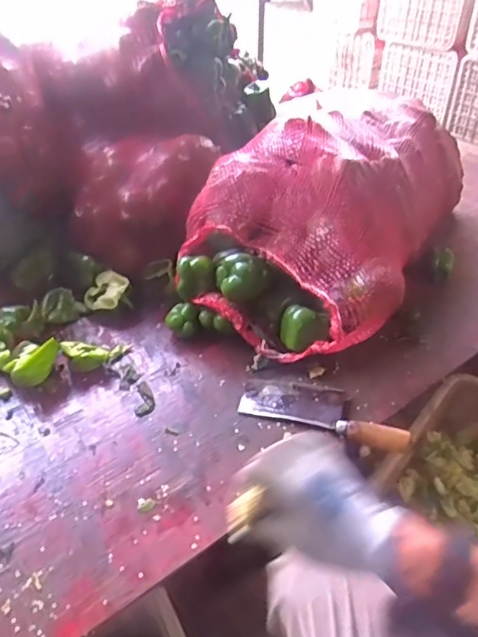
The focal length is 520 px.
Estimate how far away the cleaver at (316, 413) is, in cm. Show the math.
Endpoints: (244, 390), (411, 434)
Physical size ≈ 25.8 cm
Apparent size = √((411 - 244)² + (434 - 390)²) = 173 px
Depth = focal length × physical size / apparent size = 520 × 25.8 / 173 = 77.5 cm
